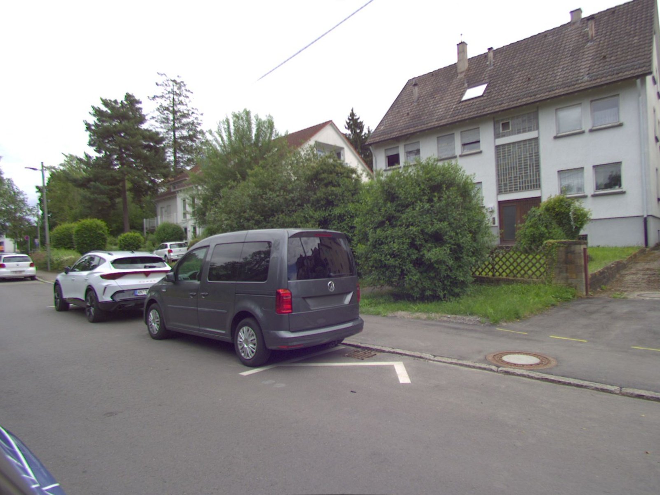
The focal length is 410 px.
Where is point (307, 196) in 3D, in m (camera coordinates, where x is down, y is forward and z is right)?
(-1.62, 13.37, -0.71)

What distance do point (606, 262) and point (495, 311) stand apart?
627 centimetres

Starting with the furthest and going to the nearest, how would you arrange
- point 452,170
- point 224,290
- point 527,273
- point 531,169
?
1. point 531,169
2. point 527,273
3. point 452,170
4. point 224,290

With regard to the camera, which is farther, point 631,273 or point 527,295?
point 631,273

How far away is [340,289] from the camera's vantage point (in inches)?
219

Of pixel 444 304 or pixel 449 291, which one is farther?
pixel 449 291

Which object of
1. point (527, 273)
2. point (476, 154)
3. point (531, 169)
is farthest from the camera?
point (476, 154)

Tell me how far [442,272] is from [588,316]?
293 cm

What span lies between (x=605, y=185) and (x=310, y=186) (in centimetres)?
1322

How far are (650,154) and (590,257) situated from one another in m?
10.3

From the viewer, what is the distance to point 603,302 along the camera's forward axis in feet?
27.4

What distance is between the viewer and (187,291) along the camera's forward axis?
639 centimetres

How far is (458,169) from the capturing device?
9504 millimetres

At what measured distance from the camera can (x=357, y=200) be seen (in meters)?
13.1

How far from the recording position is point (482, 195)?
992cm

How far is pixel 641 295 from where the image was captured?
8.85 m

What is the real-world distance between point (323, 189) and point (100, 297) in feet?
22.6

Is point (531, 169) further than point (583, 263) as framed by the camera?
Yes

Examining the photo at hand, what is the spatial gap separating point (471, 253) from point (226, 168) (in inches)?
920

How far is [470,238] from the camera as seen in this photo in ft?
31.0

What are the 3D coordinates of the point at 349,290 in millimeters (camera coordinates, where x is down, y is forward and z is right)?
(575, 5683, 277)

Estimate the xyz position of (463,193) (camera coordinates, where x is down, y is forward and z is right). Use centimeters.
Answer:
(-119, 929, 306)

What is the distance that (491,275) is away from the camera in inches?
445
